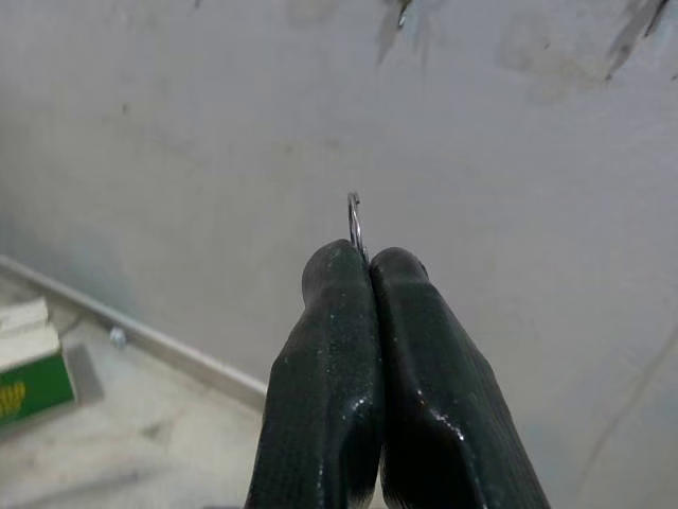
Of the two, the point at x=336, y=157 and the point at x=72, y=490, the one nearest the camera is the point at x=336, y=157.
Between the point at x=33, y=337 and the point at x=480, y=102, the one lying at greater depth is the point at x=33, y=337.
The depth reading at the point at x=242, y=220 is 79.9 centimeters.
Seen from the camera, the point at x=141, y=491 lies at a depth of 85.9 centimeters.
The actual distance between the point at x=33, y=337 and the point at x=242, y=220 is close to 56.6 centimeters.
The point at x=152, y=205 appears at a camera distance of 87.3 centimeters.
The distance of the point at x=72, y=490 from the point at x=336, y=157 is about 83.2 centimeters.
